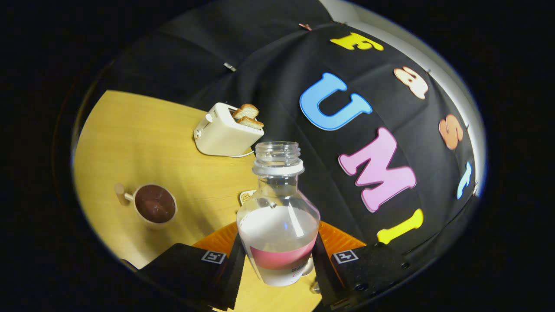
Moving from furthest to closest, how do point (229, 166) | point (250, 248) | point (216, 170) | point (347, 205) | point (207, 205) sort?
1. point (347, 205)
2. point (229, 166)
3. point (216, 170)
4. point (207, 205)
5. point (250, 248)

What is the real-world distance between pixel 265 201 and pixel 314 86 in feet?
2.499

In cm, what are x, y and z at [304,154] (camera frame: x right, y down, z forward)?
(11.1, -4.2, 66.8)

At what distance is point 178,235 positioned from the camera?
20.5 cm

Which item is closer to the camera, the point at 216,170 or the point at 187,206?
the point at 187,206

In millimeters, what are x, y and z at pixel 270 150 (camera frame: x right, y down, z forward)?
(-7, -8, 88)

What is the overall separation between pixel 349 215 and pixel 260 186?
64.3cm

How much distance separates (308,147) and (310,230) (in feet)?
1.962

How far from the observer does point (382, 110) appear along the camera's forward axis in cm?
51.0

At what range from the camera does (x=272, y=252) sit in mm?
80

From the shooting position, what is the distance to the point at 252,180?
0.552m

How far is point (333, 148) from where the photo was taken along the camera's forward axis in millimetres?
614

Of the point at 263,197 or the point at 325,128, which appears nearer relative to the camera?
the point at 263,197

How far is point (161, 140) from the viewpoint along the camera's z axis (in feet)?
1.056

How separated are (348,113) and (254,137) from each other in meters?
0.451

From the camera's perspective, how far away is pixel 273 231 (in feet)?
0.274

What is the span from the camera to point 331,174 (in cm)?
61.6

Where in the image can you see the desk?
(130,139)

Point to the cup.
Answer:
[154, 205]

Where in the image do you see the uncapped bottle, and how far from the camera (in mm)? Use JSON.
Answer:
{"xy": [278, 216], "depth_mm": 88}
